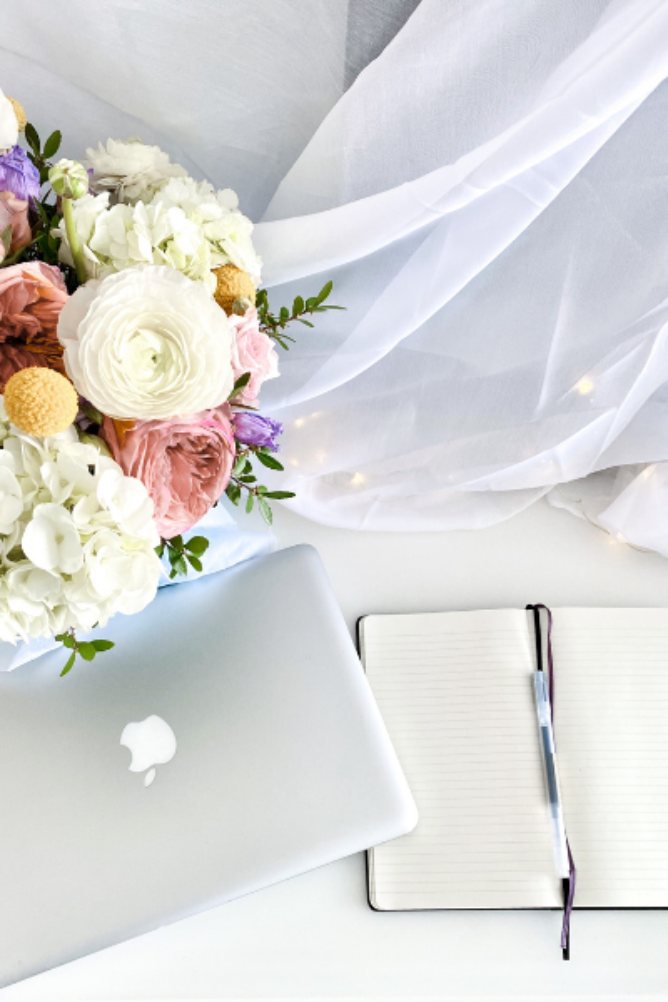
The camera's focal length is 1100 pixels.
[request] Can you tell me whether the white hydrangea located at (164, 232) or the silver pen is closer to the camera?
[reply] It's the white hydrangea.
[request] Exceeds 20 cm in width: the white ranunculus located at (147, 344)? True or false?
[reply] false
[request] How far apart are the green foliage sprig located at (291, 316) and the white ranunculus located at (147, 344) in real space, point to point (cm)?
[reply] Roughly 20.1 cm.
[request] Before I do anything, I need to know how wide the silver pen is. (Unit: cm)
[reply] Approximately 0.9 cm.
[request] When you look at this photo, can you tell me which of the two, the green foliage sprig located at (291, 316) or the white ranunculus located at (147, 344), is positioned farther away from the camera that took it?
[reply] The green foliage sprig, I'd say.
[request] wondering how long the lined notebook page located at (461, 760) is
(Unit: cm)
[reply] Best guess, 21.6 cm.
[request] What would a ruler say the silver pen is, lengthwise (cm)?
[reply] About 15.0 cm.
